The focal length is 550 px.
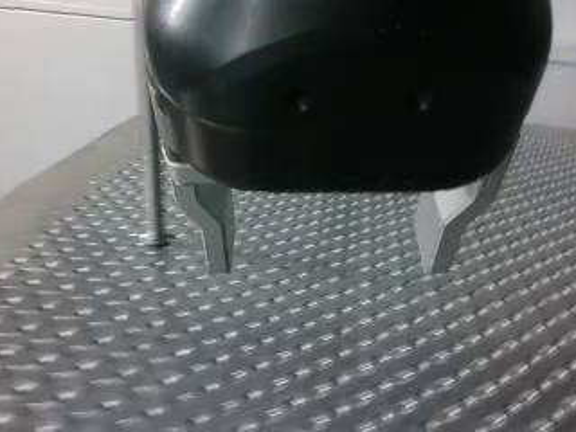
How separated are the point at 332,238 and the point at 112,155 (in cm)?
24.1

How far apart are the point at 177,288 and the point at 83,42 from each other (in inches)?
44.00

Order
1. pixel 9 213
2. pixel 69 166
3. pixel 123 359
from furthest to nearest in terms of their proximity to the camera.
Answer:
pixel 69 166 → pixel 9 213 → pixel 123 359

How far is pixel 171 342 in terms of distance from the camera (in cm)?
27.7

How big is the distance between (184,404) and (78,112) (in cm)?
124.4

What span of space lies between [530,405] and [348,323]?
98 mm

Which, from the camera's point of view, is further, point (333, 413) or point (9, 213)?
point (9, 213)

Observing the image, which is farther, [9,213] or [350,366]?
[9,213]

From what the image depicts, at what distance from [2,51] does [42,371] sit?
1.28 metres

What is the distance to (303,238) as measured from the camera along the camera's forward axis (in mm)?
394

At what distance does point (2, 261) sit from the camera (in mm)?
333

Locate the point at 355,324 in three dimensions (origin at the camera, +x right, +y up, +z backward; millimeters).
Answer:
(38, -61, -305)

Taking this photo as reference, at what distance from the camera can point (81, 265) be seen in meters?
0.34

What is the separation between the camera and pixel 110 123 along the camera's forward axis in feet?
4.41

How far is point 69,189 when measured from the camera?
43.7 centimetres

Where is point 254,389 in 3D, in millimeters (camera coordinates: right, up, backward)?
(-15, -81, -252)

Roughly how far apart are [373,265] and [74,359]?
19.7 centimetres

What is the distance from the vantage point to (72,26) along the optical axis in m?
1.25

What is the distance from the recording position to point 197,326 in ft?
0.95

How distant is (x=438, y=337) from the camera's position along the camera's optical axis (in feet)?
0.98

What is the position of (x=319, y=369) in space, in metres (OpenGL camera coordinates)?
(0.016, -0.076, -0.267)

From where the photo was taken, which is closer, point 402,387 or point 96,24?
point 402,387

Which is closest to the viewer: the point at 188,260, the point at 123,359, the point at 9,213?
the point at 123,359
